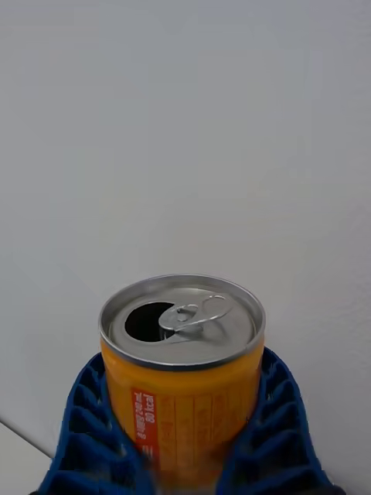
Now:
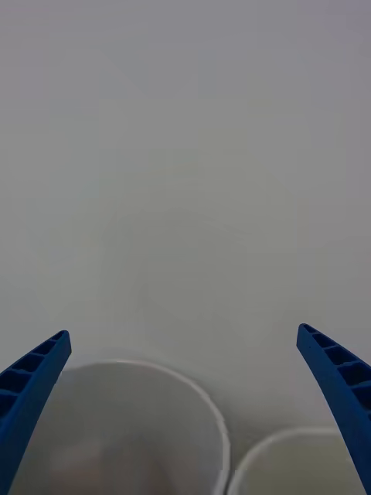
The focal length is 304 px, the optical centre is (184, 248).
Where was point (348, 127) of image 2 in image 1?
out of view
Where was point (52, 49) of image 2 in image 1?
out of view
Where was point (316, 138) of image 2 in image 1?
out of view
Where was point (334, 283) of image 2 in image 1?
out of view
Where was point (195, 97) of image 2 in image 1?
out of view
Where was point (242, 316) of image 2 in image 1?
out of view
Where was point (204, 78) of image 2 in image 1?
out of view
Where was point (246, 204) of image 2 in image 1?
out of view
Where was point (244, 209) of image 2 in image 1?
out of view
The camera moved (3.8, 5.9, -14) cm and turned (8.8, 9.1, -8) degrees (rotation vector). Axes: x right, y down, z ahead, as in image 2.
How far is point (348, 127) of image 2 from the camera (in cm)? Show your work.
Match in image 1: out of view, so can't triangulate
Estimated depth ~ 30.1 cm
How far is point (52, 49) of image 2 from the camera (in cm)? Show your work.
Match in image 1: out of view, so can't triangulate
Estimated depth ~ 35.2 cm
